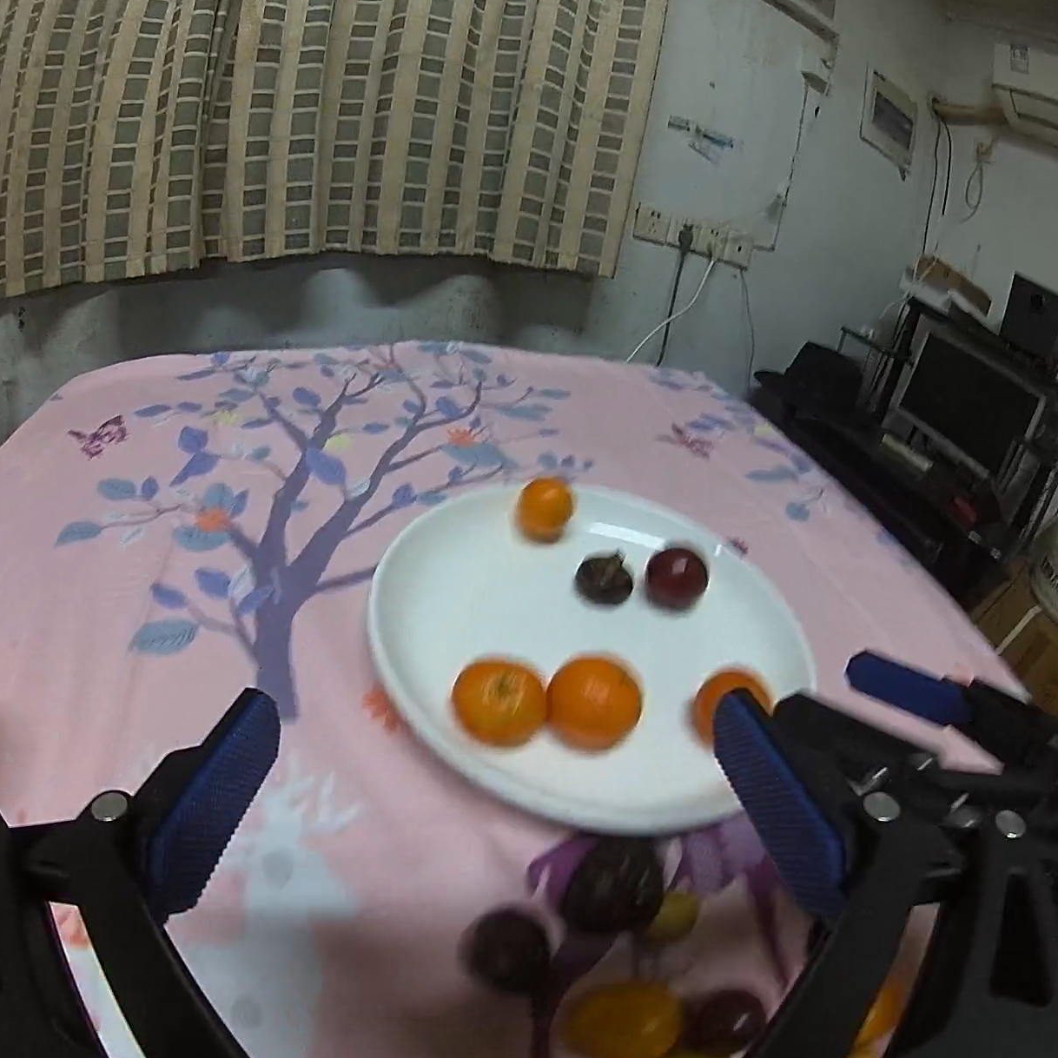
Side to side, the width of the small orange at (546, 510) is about 3.6 cm.
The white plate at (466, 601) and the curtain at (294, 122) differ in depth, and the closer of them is the white plate.
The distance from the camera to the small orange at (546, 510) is 34.8 cm.
